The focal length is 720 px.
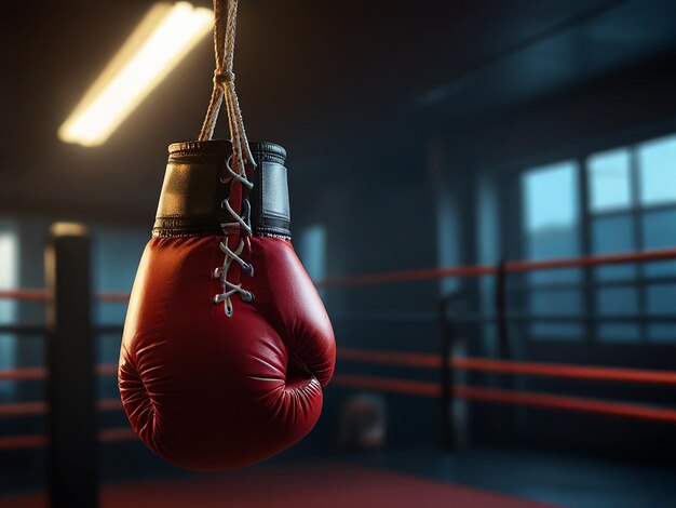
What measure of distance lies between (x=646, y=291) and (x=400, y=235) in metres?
2.09

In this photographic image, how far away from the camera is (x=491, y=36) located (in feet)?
11.1

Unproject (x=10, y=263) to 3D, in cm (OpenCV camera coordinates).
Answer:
(-296, 8, 651)

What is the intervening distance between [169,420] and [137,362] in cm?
9

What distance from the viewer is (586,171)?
456 cm

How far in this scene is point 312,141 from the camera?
5.46m

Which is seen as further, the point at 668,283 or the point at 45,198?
the point at 45,198

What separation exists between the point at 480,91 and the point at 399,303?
6.55ft

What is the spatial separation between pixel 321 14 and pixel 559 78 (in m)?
1.83

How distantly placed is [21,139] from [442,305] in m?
3.36

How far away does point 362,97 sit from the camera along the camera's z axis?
4312 millimetres

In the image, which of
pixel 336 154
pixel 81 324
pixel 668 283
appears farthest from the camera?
pixel 336 154

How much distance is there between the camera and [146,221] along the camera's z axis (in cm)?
714

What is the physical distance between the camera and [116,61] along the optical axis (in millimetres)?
3428

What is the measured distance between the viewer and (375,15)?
304cm

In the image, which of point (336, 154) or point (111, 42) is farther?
point (336, 154)

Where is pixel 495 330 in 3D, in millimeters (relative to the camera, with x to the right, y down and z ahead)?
(1083, 525, 4977)

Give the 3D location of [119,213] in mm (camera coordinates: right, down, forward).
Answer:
(-2099, -389, 6930)

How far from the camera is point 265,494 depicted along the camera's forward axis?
2986mm

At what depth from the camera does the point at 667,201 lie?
162 inches

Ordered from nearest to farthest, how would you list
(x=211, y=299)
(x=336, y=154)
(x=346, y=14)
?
(x=211, y=299)
(x=346, y=14)
(x=336, y=154)

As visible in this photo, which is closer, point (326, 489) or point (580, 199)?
point (326, 489)

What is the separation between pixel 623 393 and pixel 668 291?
66cm
